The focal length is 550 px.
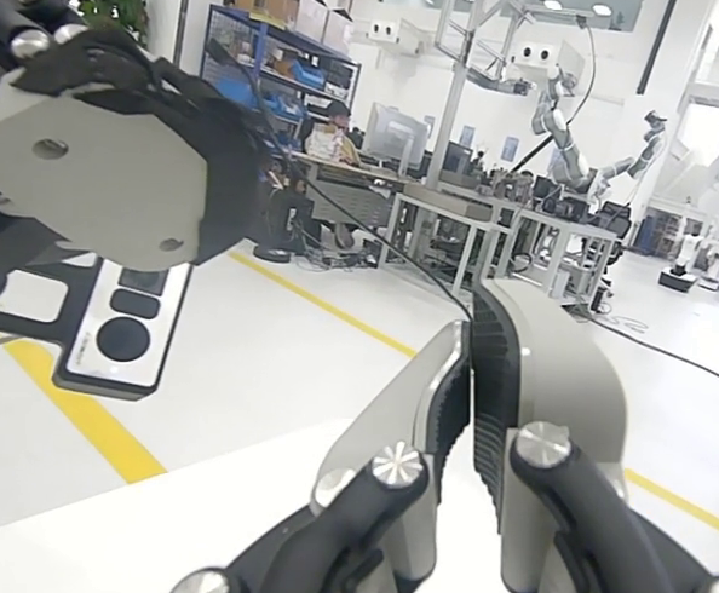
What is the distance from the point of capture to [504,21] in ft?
15.587

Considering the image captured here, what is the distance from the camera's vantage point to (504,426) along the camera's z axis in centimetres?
9.9

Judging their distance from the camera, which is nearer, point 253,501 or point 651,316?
point 253,501

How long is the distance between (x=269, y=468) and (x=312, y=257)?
370.3cm

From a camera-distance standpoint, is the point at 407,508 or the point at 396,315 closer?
the point at 407,508

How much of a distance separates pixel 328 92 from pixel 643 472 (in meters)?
3.877

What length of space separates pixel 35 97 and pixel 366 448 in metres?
0.091

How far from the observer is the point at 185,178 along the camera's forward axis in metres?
0.139

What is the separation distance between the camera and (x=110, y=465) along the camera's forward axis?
1.563 meters

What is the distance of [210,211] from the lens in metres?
0.149

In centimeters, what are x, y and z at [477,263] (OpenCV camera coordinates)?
(94.4, -25.0, 408.2)

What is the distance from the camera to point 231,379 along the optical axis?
216.5 cm

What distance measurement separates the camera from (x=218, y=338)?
2511 millimetres

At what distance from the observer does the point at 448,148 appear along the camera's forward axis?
177.90 inches

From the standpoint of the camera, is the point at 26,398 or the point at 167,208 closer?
the point at 167,208

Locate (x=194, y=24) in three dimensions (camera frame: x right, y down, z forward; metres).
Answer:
(-1.189, -2.080, 4.572)

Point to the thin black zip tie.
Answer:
(424, 266)

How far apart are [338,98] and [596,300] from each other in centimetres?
275.7
